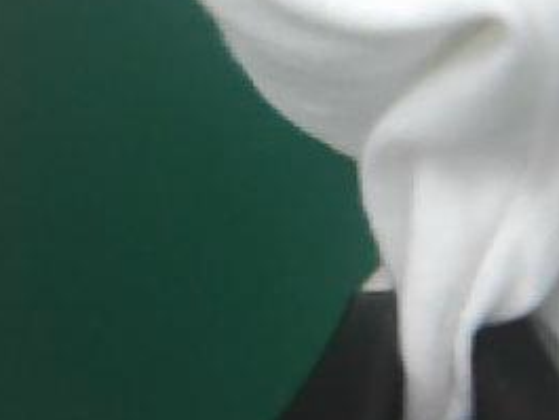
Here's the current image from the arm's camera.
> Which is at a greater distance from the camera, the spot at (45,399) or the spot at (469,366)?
the spot at (45,399)
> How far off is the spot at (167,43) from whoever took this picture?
approx. 510 mm
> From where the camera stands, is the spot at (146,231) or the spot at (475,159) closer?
the spot at (475,159)
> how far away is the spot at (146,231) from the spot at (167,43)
approx. 91 mm
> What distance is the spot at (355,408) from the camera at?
approx. 93 mm
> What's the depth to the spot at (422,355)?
approx. 99 mm
